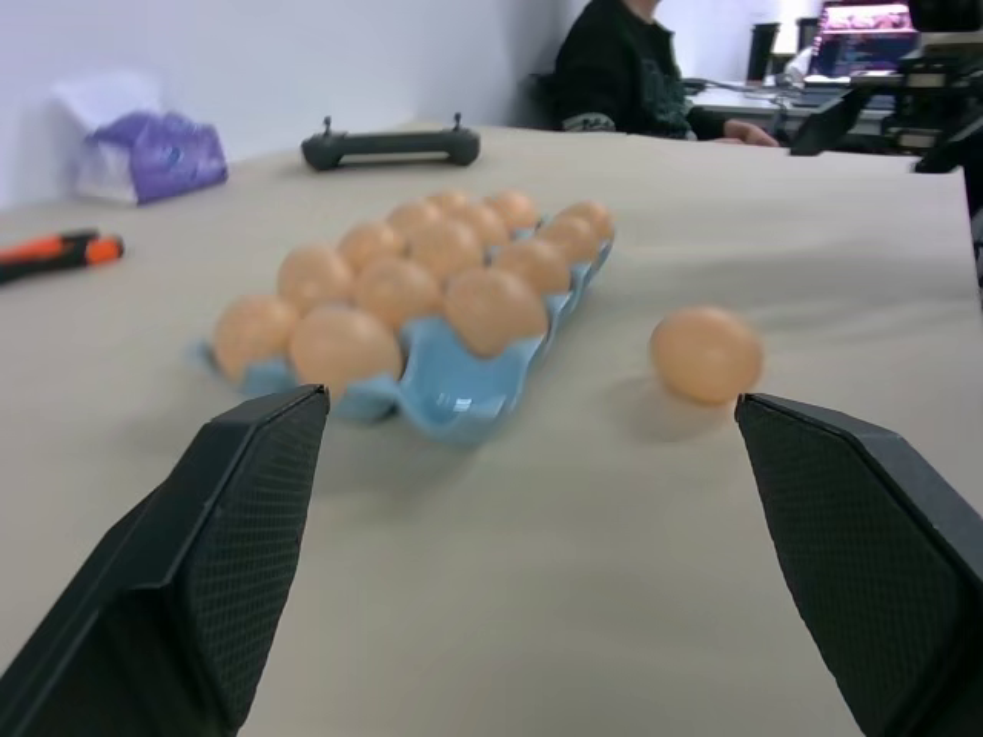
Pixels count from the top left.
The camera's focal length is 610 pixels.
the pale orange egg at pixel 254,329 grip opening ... 4 cm
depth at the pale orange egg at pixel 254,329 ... 24 cm
